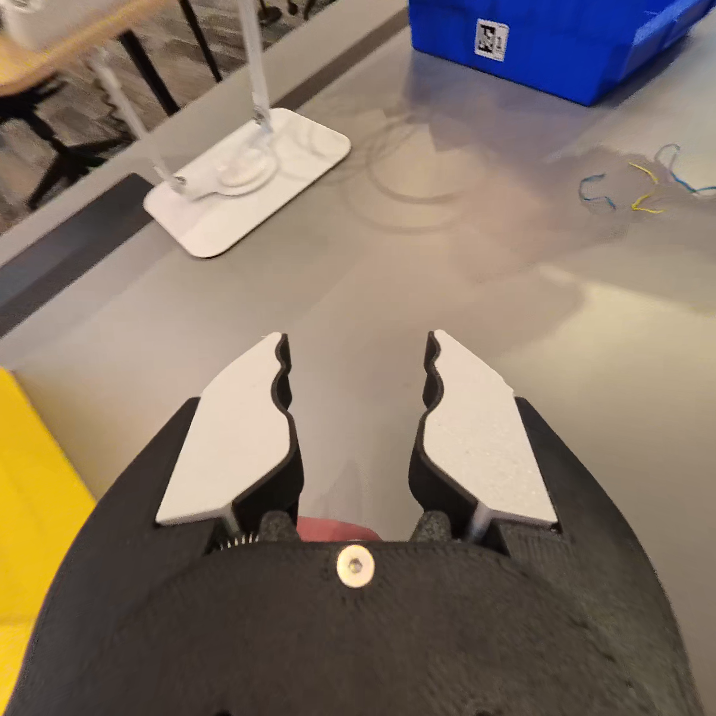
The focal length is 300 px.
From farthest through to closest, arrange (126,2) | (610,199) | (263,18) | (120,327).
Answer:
(263,18) > (120,327) > (610,199) > (126,2)

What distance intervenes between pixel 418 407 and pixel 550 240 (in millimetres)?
186

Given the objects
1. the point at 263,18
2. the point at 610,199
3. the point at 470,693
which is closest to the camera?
the point at 470,693

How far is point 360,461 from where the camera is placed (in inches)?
8.12

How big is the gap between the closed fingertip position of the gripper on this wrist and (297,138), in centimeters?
35.5

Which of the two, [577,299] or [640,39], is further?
[640,39]

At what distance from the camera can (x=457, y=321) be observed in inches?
9.39

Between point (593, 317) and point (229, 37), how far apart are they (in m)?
3.405

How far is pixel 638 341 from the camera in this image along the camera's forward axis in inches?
8.23

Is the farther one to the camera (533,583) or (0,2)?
(0,2)

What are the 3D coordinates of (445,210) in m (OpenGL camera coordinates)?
(0.084, 0.142, -0.289)

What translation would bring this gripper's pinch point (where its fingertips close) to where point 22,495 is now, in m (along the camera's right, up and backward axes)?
(-0.199, -0.092, -0.035)

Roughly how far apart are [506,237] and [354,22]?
51.0 cm

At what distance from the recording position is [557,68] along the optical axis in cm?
31.1

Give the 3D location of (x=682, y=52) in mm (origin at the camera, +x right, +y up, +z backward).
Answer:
(351, 329, -324)

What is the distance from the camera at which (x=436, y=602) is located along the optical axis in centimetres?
4.5

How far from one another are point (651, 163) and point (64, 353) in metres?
0.577

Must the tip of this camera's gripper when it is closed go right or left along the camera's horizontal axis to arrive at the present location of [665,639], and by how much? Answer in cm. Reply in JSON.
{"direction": "right", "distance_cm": 4.5}

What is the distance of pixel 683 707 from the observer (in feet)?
0.128

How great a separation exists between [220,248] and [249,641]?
0.337 meters

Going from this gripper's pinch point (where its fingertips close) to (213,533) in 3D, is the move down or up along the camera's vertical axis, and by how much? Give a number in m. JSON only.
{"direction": "down", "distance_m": 0.044}

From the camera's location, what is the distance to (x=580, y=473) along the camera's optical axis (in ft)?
0.222

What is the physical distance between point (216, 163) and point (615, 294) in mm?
442

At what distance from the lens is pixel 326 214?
0.313 meters

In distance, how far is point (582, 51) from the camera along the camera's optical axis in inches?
11.35

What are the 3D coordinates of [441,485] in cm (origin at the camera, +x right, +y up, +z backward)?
(1.8, -2.8, -6.6)
